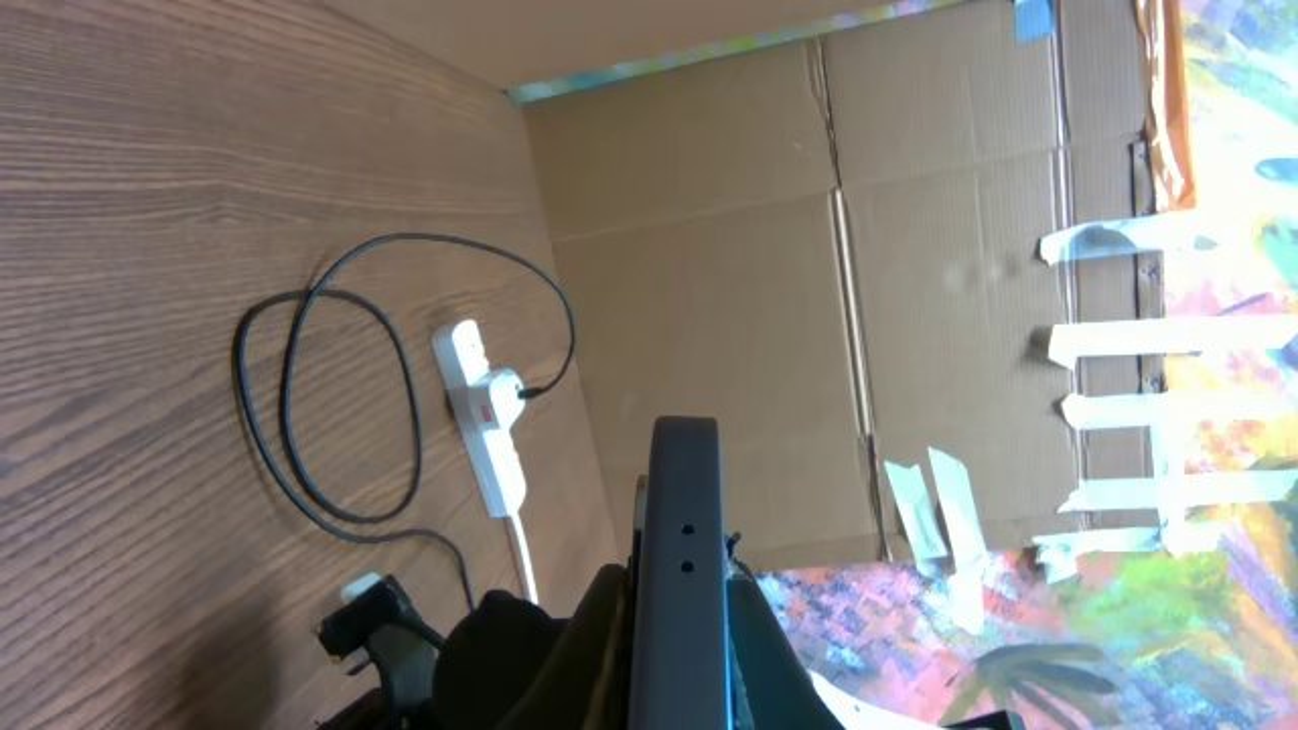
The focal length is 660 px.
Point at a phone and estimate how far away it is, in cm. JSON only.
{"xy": [682, 505], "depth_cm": 9.0}
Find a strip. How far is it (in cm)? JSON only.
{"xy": [499, 469], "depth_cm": 67.0}
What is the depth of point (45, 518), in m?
0.280
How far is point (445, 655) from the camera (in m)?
0.277
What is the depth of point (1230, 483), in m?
0.966
